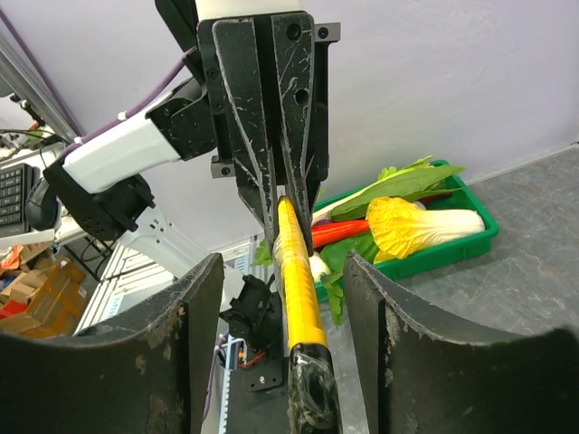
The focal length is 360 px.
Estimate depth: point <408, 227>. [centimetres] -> Around 59.4 cm.
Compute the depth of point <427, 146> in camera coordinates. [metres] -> Roughly 0.782 m from the viewpoint.
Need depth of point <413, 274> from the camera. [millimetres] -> It's about 644 mm away.
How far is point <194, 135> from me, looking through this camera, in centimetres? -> Point <194, 135> sits about 31.8 cm away.
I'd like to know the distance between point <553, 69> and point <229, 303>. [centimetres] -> Somewhere around 76.0 cm.
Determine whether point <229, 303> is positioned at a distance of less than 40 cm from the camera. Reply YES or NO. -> NO
